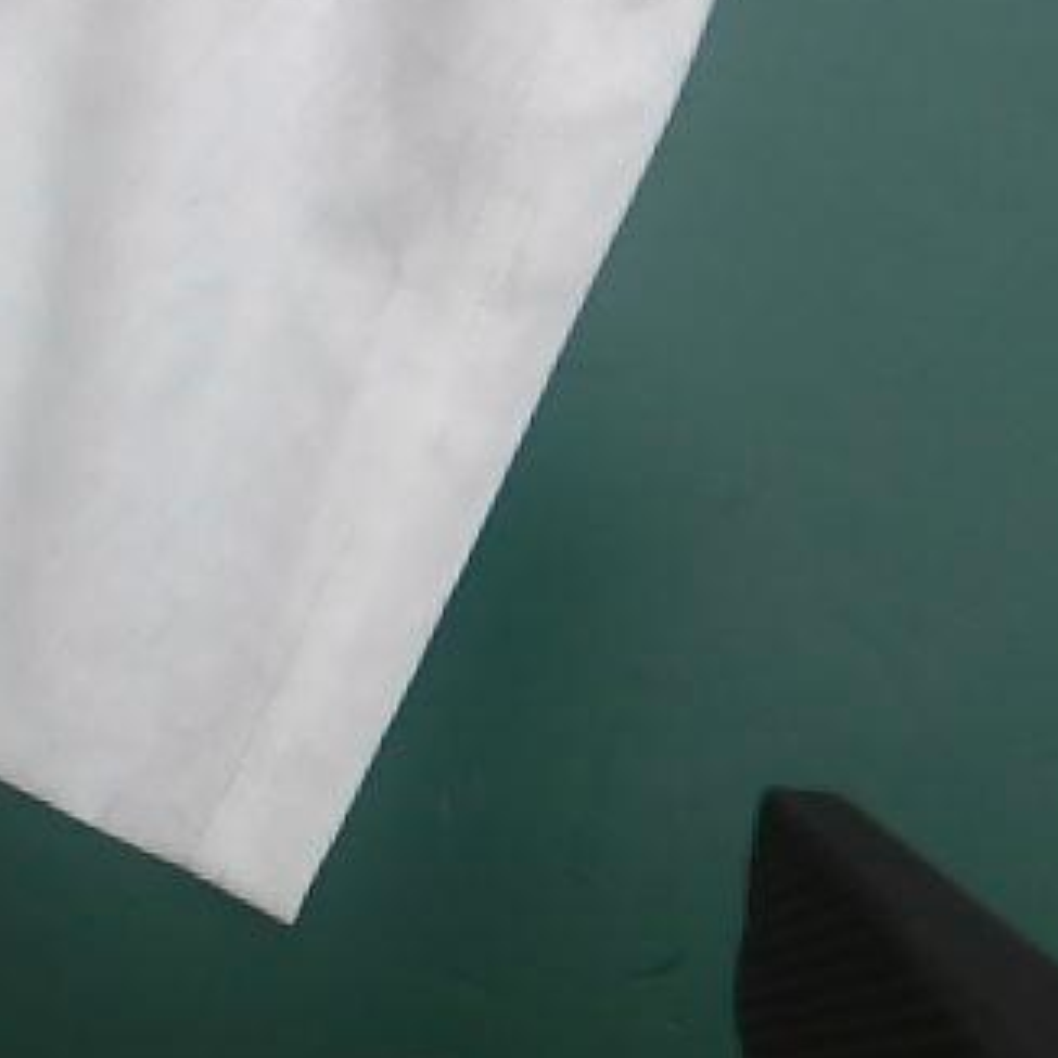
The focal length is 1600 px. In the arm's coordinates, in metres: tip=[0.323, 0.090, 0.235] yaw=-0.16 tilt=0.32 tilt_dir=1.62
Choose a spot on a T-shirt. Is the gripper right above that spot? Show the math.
T-shirt: pixel (40, 258)
Where the gripper would land: (392, 624)
Error right in the image ≈ -0.060 m
Error up in the image ≈ 0.060 m
Image right, in the arm's axes = (cos(yaw), sin(yaw)) = (cos(-0.16), sin(-0.16)) = (0.987, -0.159)
Image up, in the arm's axes = (-sin(yaw), cos(yaw)) = (0.159, 0.987)
Move = error right × image right + error up × image up = -0.060 × (0.987, -0.159) + 0.060 × (0.159, 0.987) = (-0.050, 0.069) m
Goal = tip + move = (0.323, 0.090) + (-0.050, 0.069) = (0.273, 0.159) m
Distance to move = √((-0.050)² + 0.069²) = 0.085 m
Lined up (within 0.02 m)? 0.085 ≥ 0.02, so no
